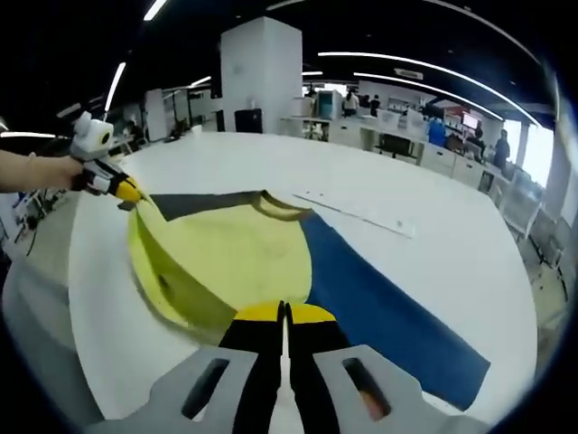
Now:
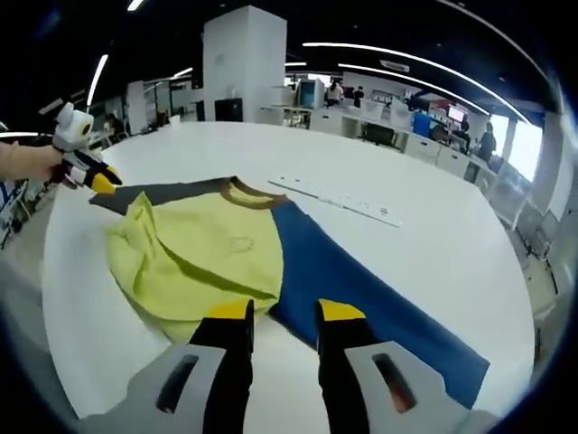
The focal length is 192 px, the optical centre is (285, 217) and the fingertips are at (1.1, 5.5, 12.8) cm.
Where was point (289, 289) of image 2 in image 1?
[317, 297]
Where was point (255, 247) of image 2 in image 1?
[286, 256]
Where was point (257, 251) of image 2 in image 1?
[289, 260]
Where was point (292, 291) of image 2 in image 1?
[320, 299]
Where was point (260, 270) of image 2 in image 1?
[292, 277]
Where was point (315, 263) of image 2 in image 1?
[340, 271]
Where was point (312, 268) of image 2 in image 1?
[336, 275]
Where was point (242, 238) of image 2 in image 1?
[274, 247]
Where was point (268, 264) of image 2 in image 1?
[297, 272]
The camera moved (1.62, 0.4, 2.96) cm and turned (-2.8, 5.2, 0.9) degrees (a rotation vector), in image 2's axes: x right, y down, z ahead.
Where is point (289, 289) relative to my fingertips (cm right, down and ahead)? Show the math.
Match in image 1: (317, 297)
Lens distortion: too large to triangulate
Depth by eye: about 20.0 cm
Right of the camera: about 0.4 cm
Down from the camera: about 7.9 cm
From the fingertips = (right, down, depth) - fingertips = (0.4, 7.9, 20.0) - (1.1, 5.5, 12.8) = (-0.7, 2.4, 7.2) cm
If I closed now, would that point be between the fingertips? no
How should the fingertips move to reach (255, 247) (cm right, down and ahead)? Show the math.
Match in image 1: (286, 256)
Lens distortion: small
Without the rotation = (286, 256) rotated by (2.8, -5.2, -0.9) degrees = (269, 247)
Shift in x = 269 - 255 = 14 px
Pixels from centre = 269 - 285 = -16 px
Depth = (focal length * move right - pixels from centre * move ahead) / shift = (192 * 1.62 - (-16) * 2.96) / 14 = (311.04 - (-47.36)) / 14 = 358.4 / 14 = 25.6 cm
Right of the camera = (x - centre x) * depth / focal length = (255 - 285) * 25.6 / 192 = -4.0 cm
Down from the camera = (y - centre y) * depth / focal length = (247 - 217) * 25.6 / 192 = 4.0 cm
From the fingertips = (right, down, depth) - fingertips = (-4.0, 4.0, 25.6) - (1.1, 5.5, 12.8) = (-5.1, -1.5, 12.8) cm
If I closed now, would that point be between the fingertips? no
